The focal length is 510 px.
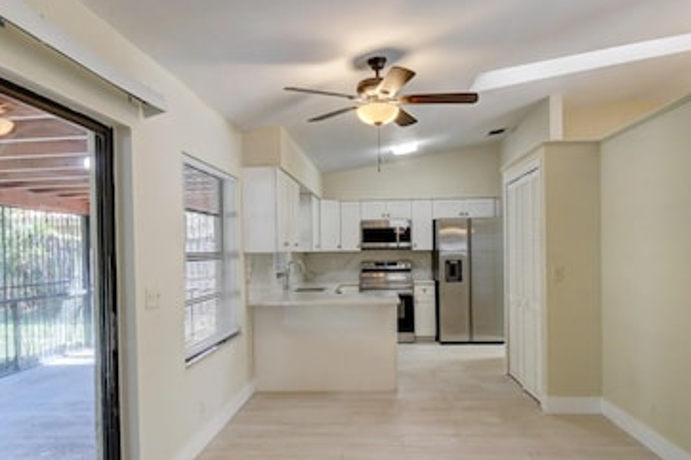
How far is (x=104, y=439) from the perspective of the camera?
262cm

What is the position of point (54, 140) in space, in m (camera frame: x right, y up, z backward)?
(-1.37, 0.42, -2.50)

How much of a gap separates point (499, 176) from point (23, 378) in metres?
6.64

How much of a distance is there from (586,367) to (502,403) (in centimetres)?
78

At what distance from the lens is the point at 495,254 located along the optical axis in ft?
24.0

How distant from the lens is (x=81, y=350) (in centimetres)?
255

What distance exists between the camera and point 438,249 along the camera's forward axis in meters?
7.55

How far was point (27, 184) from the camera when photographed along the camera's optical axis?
235 cm

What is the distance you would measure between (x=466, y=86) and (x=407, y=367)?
3200 millimetres

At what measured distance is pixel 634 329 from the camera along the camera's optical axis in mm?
3630

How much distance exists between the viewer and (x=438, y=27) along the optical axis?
3039 millimetres

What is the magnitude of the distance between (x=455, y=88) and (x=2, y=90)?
131 inches

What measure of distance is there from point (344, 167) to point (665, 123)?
4.84m

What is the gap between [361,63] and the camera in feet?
11.2

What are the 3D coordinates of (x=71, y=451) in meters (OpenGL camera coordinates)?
(-1.40, -1.14, -2.62)

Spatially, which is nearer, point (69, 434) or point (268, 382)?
point (69, 434)

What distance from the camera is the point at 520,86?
4484 millimetres

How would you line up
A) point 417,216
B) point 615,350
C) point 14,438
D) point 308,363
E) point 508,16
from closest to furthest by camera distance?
point 14,438, point 508,16, point 615,350, point 308,363, point 417,216

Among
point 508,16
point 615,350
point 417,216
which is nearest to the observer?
point 508,16

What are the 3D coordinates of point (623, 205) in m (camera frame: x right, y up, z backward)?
(2.09, 0.18, -3.81)

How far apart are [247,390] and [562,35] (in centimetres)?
382

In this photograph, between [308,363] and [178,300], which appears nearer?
[178,300]
